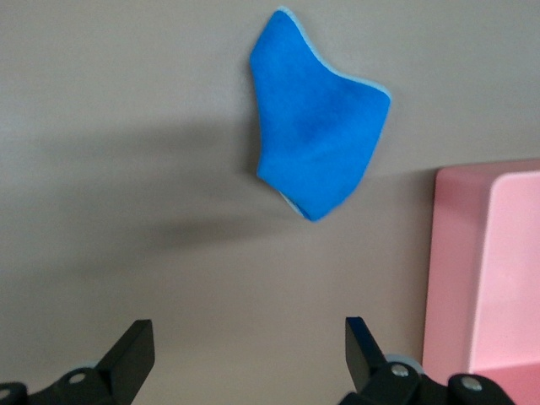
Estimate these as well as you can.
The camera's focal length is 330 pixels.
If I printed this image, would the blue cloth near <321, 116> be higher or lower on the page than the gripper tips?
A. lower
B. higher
B.

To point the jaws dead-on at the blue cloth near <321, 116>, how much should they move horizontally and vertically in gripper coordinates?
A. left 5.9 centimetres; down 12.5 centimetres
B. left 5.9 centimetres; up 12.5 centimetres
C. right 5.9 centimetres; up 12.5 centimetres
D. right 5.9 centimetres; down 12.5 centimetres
C.

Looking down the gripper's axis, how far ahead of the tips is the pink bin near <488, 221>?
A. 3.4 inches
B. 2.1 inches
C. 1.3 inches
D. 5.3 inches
D.

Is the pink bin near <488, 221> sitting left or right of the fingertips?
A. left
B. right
B.

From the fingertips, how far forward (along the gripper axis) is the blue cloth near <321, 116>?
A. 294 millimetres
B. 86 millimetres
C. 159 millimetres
C.

